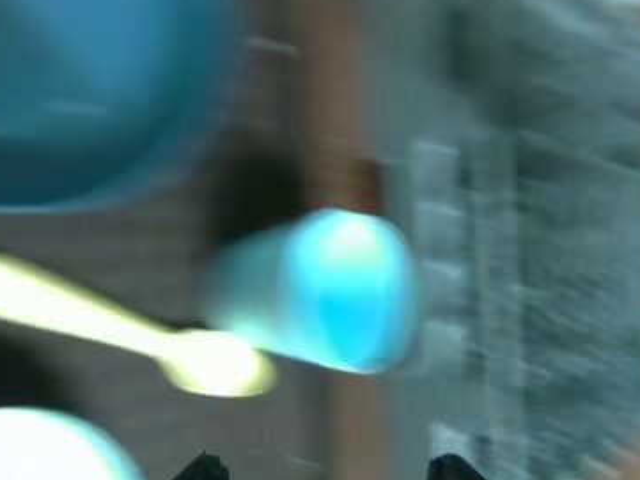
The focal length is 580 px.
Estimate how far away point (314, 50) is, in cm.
39.5
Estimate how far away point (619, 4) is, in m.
0.613
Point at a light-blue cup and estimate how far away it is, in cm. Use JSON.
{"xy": [328, 289], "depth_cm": 31.7}
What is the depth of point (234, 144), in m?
0.340
